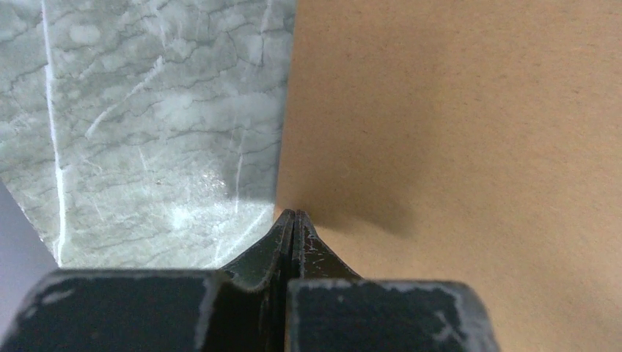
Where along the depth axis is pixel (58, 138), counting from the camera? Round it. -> 13 cm
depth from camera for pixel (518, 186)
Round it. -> 10 cm
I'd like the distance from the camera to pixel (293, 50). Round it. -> 13 cm
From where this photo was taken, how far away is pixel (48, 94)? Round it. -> 12 cm
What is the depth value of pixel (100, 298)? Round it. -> 3 cm
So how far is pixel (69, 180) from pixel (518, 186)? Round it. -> 18 cm
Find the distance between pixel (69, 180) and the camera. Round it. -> 14 cm
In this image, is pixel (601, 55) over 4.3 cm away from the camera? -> Yes
